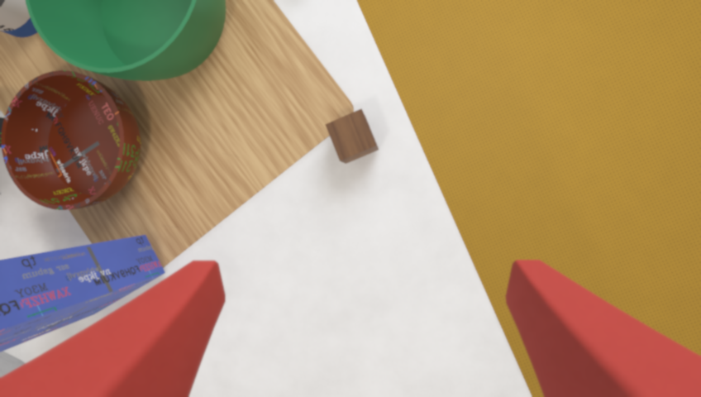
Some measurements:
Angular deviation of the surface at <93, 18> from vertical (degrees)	20
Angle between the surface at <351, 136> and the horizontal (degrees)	0
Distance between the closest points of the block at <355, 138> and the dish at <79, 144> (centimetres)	16.1
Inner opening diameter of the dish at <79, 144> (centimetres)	10.6
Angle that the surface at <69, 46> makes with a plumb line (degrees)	6
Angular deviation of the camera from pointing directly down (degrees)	8
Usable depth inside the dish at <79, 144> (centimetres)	3.1
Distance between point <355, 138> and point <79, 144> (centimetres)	25.4
